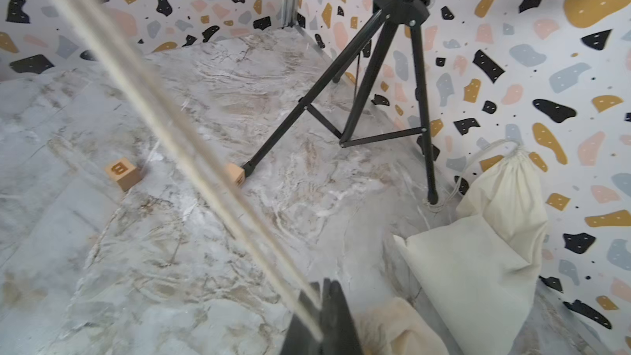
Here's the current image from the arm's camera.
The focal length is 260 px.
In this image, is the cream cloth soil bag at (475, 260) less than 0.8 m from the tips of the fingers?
yes
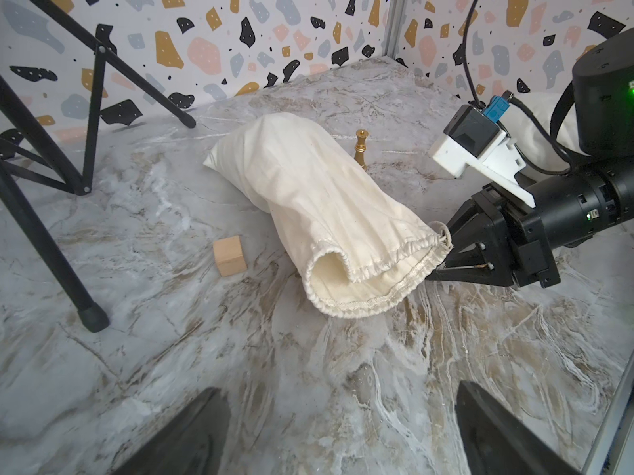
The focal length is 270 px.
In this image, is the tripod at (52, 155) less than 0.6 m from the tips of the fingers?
yes
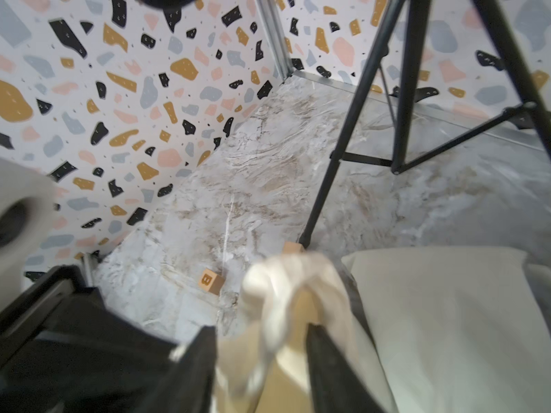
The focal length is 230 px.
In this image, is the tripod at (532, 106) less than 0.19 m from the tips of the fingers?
no
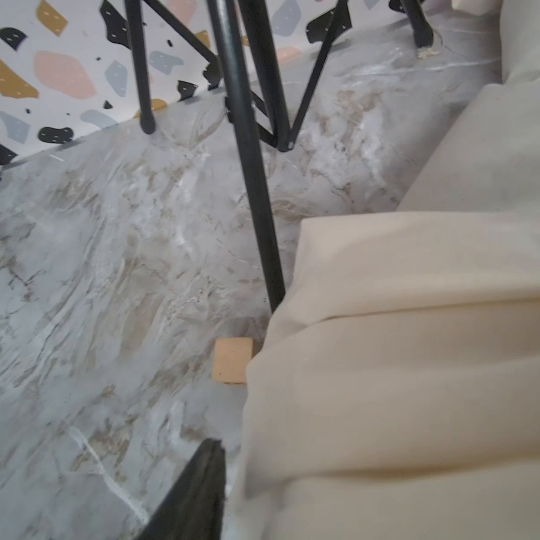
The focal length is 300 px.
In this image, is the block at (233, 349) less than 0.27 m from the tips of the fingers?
yes
